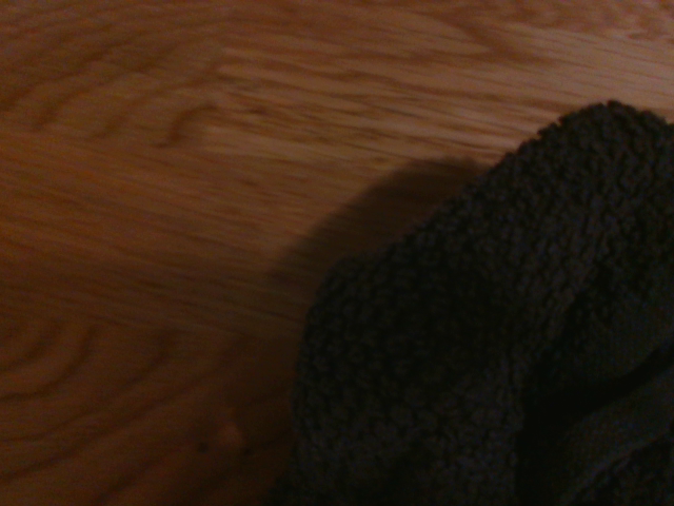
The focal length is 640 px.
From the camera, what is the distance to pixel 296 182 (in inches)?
6.98

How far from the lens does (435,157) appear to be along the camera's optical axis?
18.2 centimetres

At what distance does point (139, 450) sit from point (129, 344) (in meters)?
0.027

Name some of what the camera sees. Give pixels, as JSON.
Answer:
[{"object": "cloth", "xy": [504, 348]}]

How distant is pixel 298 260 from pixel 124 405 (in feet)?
0.189

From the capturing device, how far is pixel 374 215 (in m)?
0.177

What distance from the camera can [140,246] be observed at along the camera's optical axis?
0.171 m

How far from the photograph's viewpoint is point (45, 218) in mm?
170

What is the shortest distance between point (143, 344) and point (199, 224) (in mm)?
35

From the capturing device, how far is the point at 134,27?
0.598 feet

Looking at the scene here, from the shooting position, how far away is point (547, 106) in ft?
0.613

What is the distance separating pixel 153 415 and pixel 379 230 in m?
0.077

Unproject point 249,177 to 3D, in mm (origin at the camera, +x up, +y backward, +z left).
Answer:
(21, -177, 24)

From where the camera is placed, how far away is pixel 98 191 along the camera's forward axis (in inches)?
6.80

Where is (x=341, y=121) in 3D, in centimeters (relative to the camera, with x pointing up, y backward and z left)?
(3.8, -18.2, -0.1)
